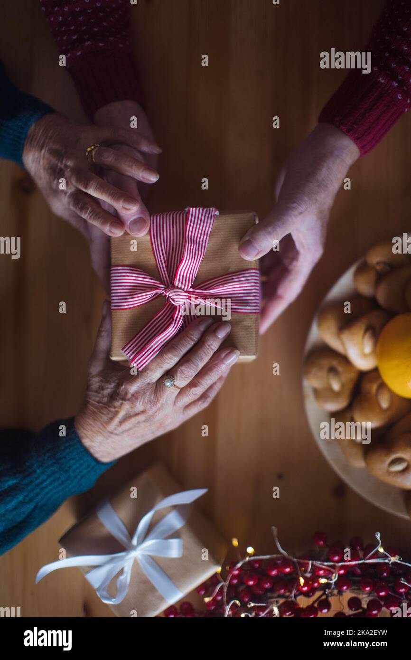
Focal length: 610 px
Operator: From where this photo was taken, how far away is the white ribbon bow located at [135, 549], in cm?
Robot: About 65.6 centimetres.
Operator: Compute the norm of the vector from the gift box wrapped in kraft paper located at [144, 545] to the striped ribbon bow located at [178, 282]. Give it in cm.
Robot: About 28.9 centimetres.
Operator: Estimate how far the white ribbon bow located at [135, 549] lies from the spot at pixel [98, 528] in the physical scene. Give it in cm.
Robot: About 4.7 centimetres.
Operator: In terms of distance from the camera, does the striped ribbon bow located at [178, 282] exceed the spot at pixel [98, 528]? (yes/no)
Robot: No.
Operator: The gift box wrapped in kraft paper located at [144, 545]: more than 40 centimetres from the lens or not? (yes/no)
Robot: Yes.
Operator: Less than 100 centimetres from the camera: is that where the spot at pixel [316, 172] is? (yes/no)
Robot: Yes.
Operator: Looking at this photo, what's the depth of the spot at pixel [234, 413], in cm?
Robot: About 71.2 centimetres.
